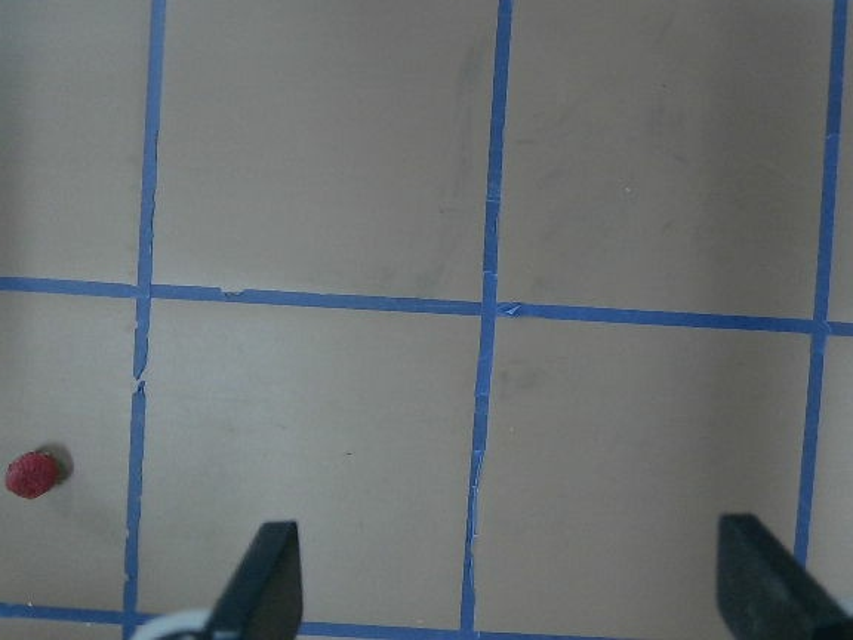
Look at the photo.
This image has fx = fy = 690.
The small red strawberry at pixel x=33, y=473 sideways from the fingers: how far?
It comes to 30.3 cm left.

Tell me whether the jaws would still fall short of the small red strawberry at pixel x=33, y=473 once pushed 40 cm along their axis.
Nope

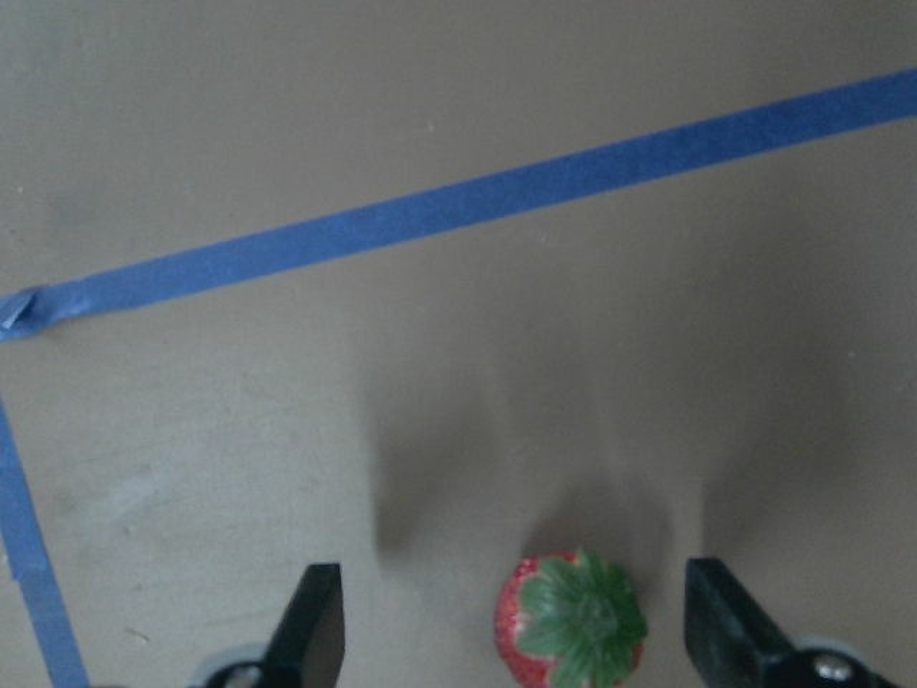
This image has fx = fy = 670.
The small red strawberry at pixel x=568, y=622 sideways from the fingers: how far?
It comes to 1.0 cm right.

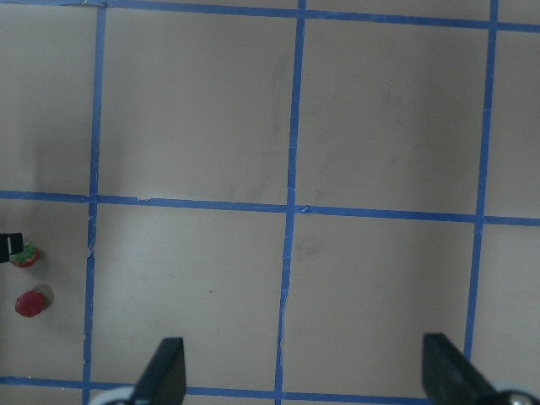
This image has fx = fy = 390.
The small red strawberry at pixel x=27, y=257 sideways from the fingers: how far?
It comes to 30.6 cm left.

